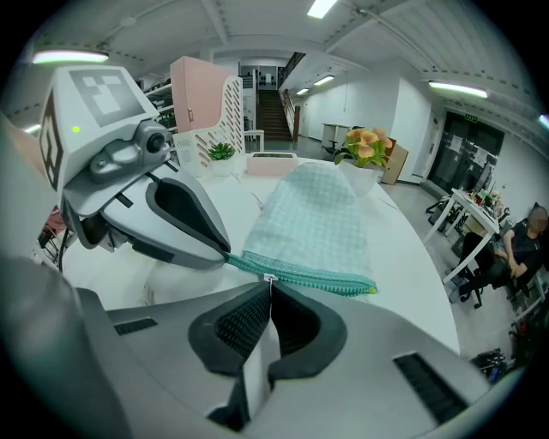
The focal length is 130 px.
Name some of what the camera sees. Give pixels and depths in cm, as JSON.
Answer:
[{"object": "zip", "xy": [330, 277], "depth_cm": 10.2}]

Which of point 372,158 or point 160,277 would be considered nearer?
point 160,277

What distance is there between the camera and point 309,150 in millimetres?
3416

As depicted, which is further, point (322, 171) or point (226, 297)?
point (322, 171)

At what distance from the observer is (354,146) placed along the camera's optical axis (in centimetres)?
20.5

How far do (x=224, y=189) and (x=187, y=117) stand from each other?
217mm

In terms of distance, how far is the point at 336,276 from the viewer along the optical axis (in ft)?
0.330

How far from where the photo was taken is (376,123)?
6.547 ft

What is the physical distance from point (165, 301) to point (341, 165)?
33.5 centimetres

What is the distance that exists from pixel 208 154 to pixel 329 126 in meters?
3.909

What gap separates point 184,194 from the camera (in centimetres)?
11.0

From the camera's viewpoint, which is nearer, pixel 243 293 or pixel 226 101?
pixel 243 293

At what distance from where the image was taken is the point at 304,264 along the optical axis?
109 mm

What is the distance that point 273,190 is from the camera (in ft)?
0.892

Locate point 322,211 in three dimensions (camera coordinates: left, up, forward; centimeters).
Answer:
(-6.7, 0.7, 16.5)

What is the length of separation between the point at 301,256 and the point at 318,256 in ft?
0.058

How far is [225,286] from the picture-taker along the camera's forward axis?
0.373 ft

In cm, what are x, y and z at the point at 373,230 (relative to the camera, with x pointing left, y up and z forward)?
(-16.1, -2.1, 17.6)
